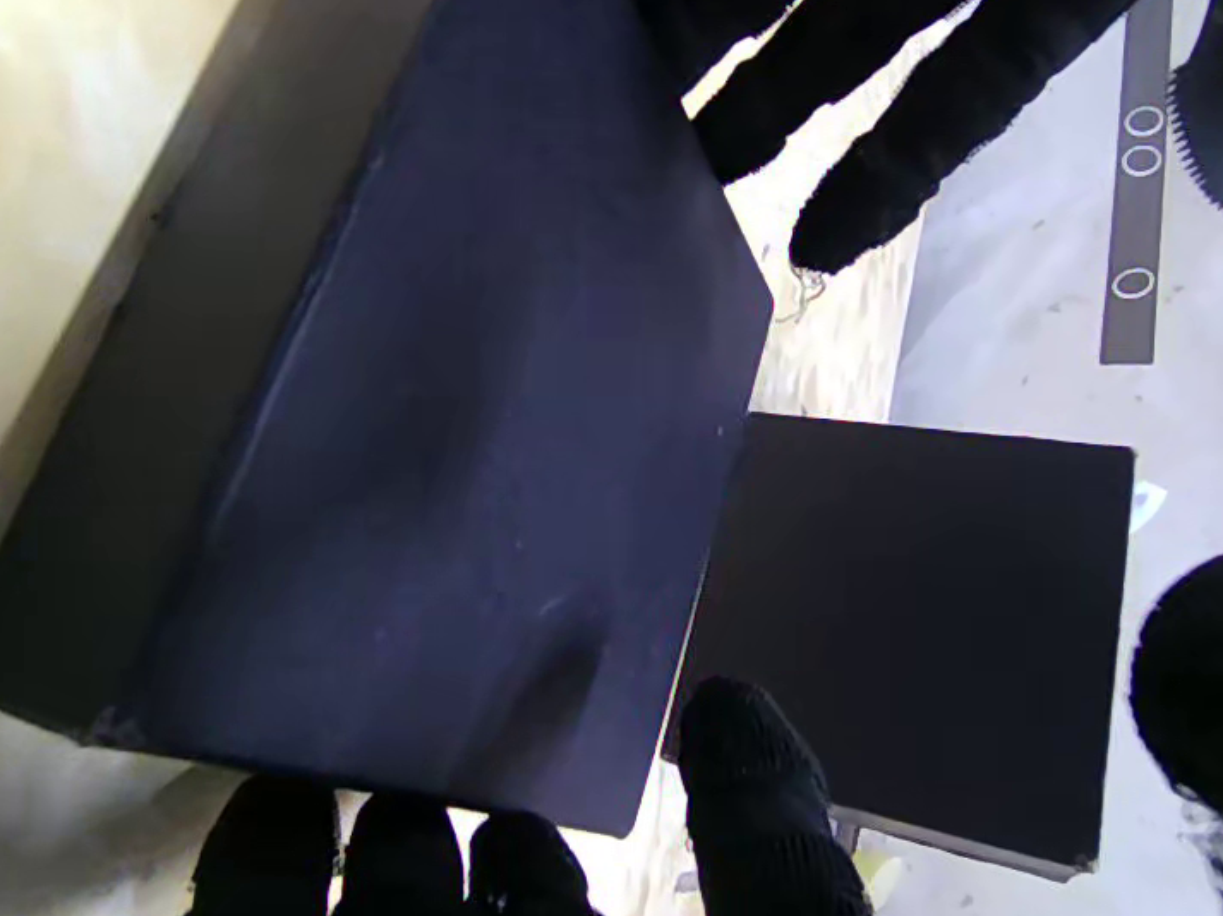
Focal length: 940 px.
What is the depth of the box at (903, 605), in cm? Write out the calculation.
Real size ≈ 14.8 cm
Opposite edges: (883, 830), (920, 429)
Size in the image = sqrt((920 - 883)^2 + (830 - 429)^2) = 403 px
Depth = focal length * real size / size in the image = 940 * 14.8 / 403 = 34.5 cm
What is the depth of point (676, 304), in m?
0.17
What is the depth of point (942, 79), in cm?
18.6
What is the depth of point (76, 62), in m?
0.12
